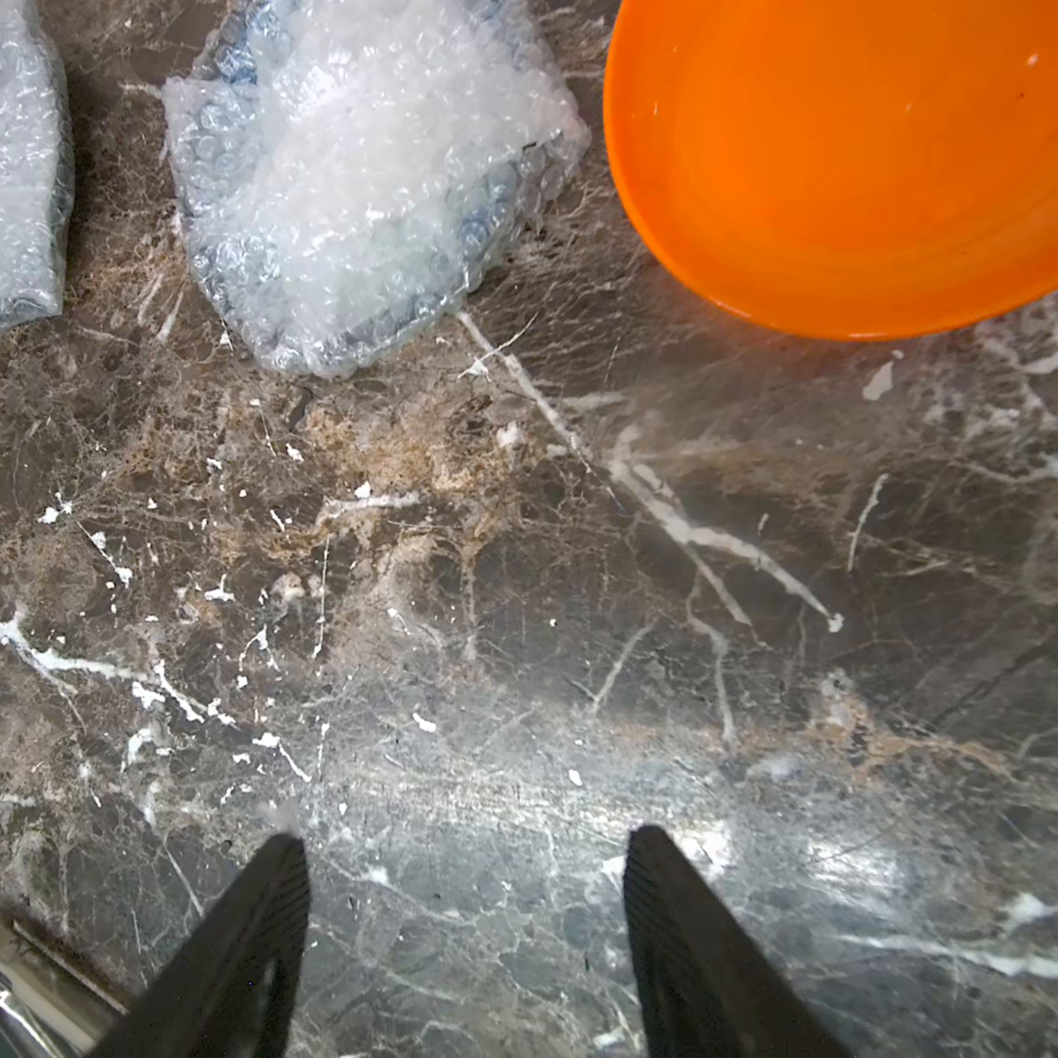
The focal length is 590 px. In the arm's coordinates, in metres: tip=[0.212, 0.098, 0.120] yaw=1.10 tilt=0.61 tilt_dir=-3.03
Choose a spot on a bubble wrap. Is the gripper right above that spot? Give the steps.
Bubble wrap: at (376, 130)
Going straight down, the gripper lands at: (587, 699)
Error right in the picture ≈ -0.062 m
Error up in the picture ≈ 0.173 m
Picture right, in the arm's axes = (cos(yaw), sin(yaw)) = (cos(1.10), sin(1.10)) = (0.454, 0.891)
Picture up, in the arm's axes = (-sin(yaw), cos(yaw)) = (-0.891, 0.454)
Move = error right × picture right + error up × picture up = -0.062 × (0.454, 0.891) + 0.173 × (-0.891, 0.454) = (-0.182, 0.023) m
New position = tip + move = (0.212, 0.098) + (-0.182, 0.023) = (0.030, 0.121) m
Distance to move = √((-0.182)² + 0.023²) = 0.183 m
Lined up (within 0.02 m)? 0.183 ≥ 0.02, so no
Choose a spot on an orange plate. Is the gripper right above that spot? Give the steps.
Orange plate: at (882, 167)
Going straight down, the gripper lands at: (587, 699)
Error right in the picture ≈ 0.086 m
Error up in the picture ≈ 0.153 m
Picture right, in the arm's axes = (cos(yaw), sin(yaw)) = (cos(1.10), sin(1.10)) = (0.454, 0.891)
Picture up, in the arm's axes = (-sin(yaw), cos(yaw)) = (-0.891, 0.454)
Move = error right × picture right + error up × picture up = 0.086 × (0.454, 0.891) + 0.153 × (-0.891, 0.454) = (-0.097, 0.146) m
New position = tip + move = (0.212, 0.098) + (-0.097, 0.146) = (0.115, 0.244) m
Distance to move = √((-0.097)² + 0.146²) = 0.175 m
Lined up (within 0.02 m)? 0.175 ≥ 0.02, so no
